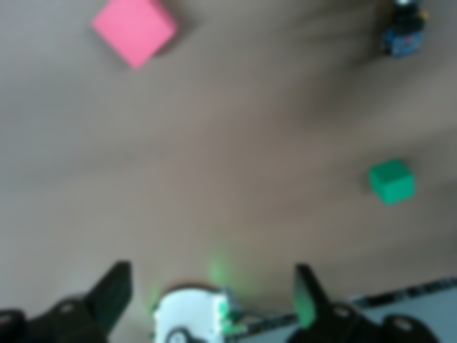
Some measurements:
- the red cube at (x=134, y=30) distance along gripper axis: 137 mm
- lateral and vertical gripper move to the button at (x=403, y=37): Right: 224 mm, up: 216 mm
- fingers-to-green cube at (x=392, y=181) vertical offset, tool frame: Up: 26 mm
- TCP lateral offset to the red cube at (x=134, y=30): Left: 89 mm
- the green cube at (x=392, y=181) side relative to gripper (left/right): Right
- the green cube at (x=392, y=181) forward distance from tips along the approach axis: 293 mm
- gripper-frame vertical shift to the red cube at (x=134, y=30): Up: 200 mm
